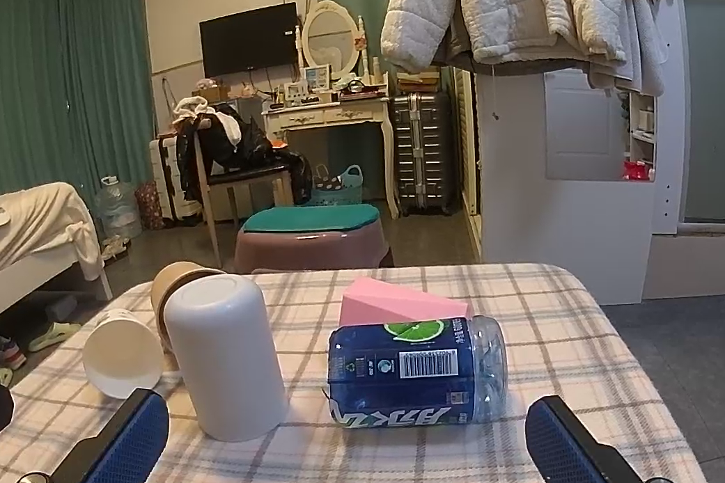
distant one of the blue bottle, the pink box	The pink box.
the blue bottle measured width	6.7 centimeters.
